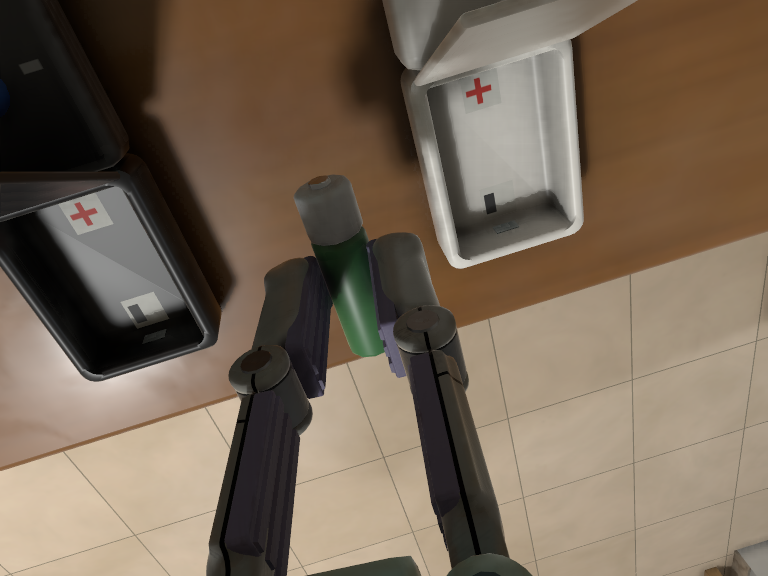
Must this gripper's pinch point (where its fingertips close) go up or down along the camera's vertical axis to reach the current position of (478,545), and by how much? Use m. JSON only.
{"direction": "down", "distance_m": 0.028}

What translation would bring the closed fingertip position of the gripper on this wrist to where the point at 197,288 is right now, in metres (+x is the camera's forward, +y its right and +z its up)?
(0.054, -0.053, 0.005)

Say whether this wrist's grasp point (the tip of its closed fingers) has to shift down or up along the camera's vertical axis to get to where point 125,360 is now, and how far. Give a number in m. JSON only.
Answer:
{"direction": "down", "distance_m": 0.020}

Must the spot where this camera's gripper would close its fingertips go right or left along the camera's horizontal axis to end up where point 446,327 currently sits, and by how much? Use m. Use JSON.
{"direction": "right", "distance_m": 0.019}

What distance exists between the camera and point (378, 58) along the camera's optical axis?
0.555 ft

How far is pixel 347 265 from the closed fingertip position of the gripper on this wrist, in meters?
0.01

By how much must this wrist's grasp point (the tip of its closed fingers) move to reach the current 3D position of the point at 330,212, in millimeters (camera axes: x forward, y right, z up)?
(0, -4, 22)

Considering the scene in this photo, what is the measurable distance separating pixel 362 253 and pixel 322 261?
10mm

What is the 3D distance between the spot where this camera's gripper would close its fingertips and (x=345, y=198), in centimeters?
2.6

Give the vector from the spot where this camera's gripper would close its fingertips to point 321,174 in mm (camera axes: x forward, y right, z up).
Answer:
(56, -13, 42)

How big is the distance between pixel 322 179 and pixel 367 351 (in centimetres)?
4.8

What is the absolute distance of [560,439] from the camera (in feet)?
4.89

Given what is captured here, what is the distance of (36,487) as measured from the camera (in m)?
1.28

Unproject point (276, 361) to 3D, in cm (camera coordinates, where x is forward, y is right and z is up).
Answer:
(10.5, -2.0, -1.4)

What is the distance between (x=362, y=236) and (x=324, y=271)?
0.01 m

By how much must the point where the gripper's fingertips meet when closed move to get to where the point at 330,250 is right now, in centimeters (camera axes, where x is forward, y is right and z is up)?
(0.5, -0.5, 1.4)

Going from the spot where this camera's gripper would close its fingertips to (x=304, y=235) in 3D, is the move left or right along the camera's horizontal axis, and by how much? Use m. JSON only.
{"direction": "left", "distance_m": 0.020}

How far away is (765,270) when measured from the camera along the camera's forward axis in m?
1.30

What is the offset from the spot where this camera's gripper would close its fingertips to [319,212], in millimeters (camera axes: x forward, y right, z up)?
(-1, -7, 22)

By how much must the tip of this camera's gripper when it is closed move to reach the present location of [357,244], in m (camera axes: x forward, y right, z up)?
(0.006, 0.001, 0.015)
